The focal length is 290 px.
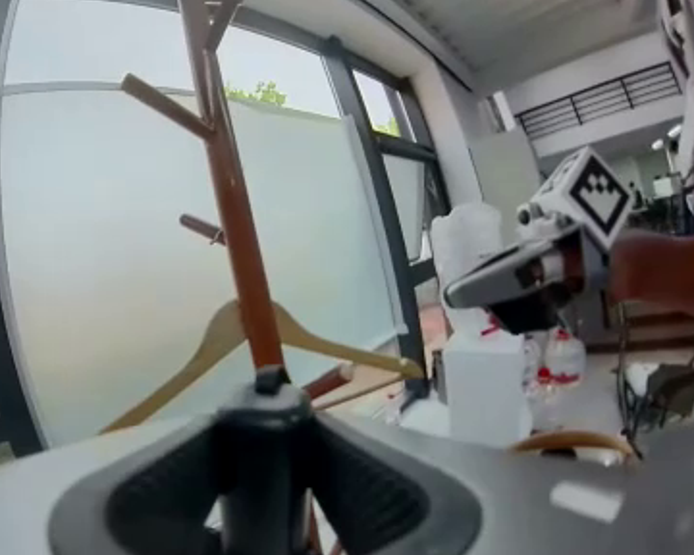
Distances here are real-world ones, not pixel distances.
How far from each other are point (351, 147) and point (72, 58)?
4.449 ft

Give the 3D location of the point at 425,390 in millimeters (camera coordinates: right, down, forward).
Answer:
(462, 632, 1664)

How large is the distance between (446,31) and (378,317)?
2404 mm

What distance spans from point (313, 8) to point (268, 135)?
32.73 inches

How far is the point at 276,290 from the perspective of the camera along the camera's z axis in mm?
1088

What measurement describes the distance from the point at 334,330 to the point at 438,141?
1.731 meters

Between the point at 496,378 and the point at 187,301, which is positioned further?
the point at 496,378

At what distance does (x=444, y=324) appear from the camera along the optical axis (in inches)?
86.35

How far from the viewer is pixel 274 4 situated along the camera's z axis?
110.9 centimetres

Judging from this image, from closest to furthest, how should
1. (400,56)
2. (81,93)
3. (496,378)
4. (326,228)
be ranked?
(81,93), (496,378), (326,228), (400,56)

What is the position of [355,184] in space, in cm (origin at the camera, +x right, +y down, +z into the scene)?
(5.9, -49.4, 154.4)

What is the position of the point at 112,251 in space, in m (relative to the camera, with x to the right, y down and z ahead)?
(-0.651, -0.076, 0.643)

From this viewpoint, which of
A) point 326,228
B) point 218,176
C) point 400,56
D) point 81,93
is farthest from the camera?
point 400,56

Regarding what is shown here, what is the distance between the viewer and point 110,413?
23.24 inches

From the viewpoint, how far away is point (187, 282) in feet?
2.686

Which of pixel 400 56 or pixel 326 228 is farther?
pixel 400 56

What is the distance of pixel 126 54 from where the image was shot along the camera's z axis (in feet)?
2.264

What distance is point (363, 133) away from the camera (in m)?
1.544

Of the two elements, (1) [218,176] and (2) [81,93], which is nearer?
(1) [218,176]

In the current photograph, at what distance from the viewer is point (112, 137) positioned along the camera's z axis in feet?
2.133

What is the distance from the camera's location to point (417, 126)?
221.9 centimetres

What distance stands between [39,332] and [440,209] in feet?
8.006

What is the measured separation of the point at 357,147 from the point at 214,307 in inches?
46.06
